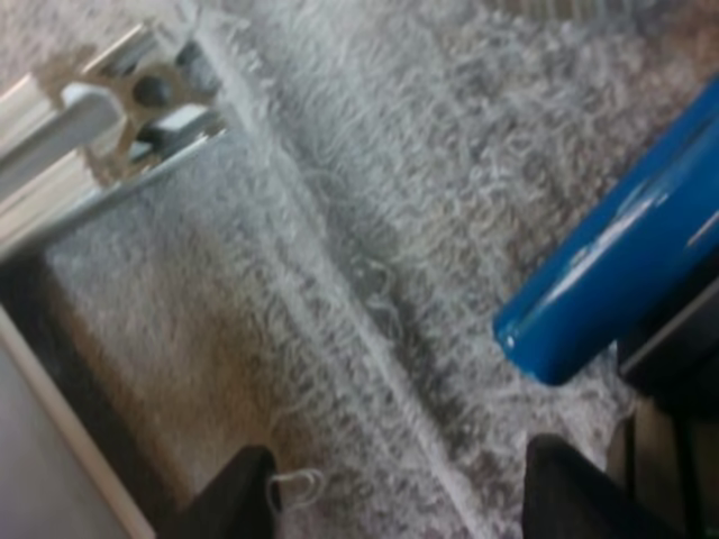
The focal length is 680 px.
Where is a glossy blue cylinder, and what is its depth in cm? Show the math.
Position in the image: (653, 229)
Edge pixels: (599, 205), (680, 280)
Span in pixels = √((680 − 599)² + (280 − 205)²) = 110 px
Actual span ≈ 1.8 cm
Depth = focal length × actual span ÷ span in pixels = 680 × 1.8 ÷ 110 = 11.1 cm
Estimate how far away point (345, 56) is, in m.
0.127
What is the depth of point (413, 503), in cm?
15.8
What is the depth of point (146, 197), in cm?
15.3
